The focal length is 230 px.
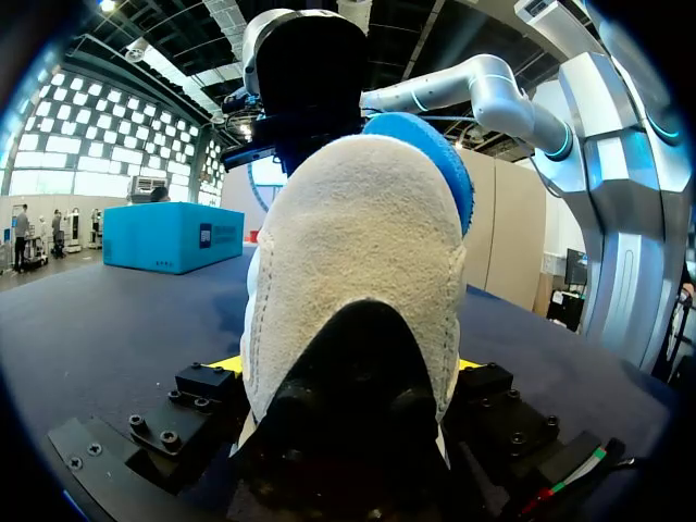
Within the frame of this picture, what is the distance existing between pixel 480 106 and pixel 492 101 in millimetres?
31

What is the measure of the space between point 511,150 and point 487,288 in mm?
3460

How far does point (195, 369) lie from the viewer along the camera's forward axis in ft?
0.21

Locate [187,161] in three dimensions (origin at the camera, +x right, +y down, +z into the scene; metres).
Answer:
(-4.245, -2.815, 4.619)

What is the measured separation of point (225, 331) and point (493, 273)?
8.666 ft

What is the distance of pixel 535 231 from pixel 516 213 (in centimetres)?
38.6

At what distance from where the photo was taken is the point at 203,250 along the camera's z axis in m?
0.45

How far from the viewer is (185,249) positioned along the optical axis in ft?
1.21

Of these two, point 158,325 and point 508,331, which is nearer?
point 158,325

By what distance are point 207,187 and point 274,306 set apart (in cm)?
663.4

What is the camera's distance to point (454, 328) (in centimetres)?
6.2

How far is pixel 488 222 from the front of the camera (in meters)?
2.10

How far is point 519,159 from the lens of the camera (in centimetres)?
341.3

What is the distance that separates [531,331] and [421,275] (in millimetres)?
288

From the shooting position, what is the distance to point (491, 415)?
46 mm

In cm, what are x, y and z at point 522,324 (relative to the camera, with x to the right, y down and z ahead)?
(24.8, 8.2, 24.6)

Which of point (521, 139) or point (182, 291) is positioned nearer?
point (182, 291)

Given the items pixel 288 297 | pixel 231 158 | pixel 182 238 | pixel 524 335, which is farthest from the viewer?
pixel 182 238

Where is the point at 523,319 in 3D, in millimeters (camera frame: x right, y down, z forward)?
(273, 81, 269)

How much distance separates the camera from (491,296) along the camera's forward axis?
1.333 ft

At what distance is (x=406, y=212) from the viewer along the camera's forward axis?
0.205 ft

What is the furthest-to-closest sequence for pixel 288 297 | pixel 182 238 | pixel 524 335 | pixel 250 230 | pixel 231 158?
1. pixel 250 230
2. pixel 182 238
3. pixel 524 335
4. pixel 231 158
5. pixel 288 297
